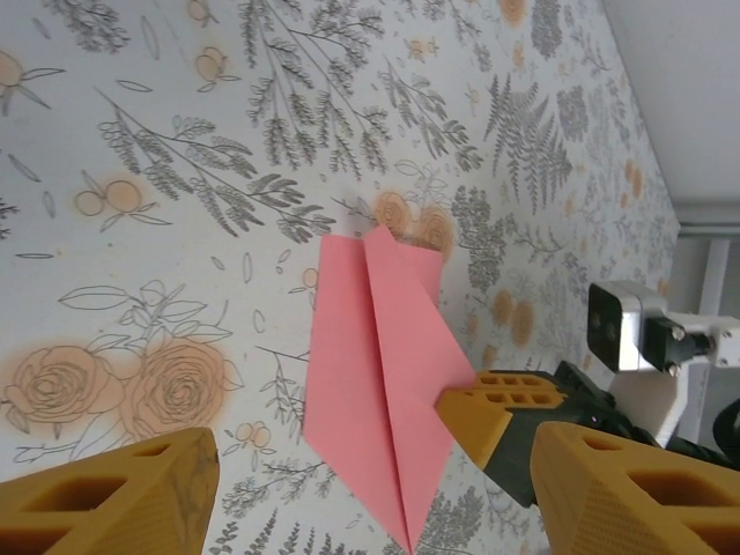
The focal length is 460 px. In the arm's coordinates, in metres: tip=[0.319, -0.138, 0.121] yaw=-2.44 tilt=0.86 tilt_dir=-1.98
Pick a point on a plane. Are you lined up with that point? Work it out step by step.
Plane: at (376, 370)
Where the gripper would land if lowered straight down: (161, 351)
Error right in the picture ≈ 0.113 m
Error up in the picture ≈ -0.033 m
Picture right, in the arm's axes = (cos(yaw), sin(yaw)) = (cos(-2.44), sin(-2.44)) = (-0.764, -0.645)
Picture up, in the arm's axes = (-sin(yaw), cos(yaw)) = (0.645, -0.764)
Move = error right · picture right + error up · picture up = 0.113 · (-0.764, -0.645) + (-0.033) · (0.645, -0.764) = (-0.108, -0.048) m
New position = tip + move = (0.319, -0.138) + (-0.108, -0.048) = (0.211, -0.186) m
Length of the move = √((-0.108)² + (-0.048)²) = 0.118 m
Lined up (within 0.02 m)? 0.118 ≥ 0.02, so no
